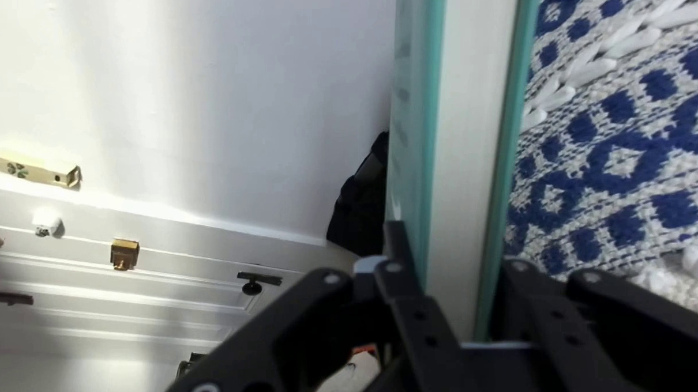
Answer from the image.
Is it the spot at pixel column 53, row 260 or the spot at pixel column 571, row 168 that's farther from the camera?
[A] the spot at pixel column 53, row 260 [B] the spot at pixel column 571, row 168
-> A
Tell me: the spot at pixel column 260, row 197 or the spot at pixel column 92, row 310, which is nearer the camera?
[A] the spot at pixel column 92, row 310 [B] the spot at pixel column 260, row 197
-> B
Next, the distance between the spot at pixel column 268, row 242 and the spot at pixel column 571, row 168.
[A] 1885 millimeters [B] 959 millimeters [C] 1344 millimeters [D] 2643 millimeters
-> B
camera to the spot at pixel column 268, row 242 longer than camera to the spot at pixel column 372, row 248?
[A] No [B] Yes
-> B
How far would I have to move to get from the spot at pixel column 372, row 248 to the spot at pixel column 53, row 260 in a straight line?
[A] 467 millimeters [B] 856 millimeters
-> B
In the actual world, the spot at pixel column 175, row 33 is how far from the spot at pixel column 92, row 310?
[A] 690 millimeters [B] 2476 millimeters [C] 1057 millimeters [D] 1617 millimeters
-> C
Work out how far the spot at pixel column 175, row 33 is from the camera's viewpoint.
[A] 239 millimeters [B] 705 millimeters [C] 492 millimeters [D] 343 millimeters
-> B
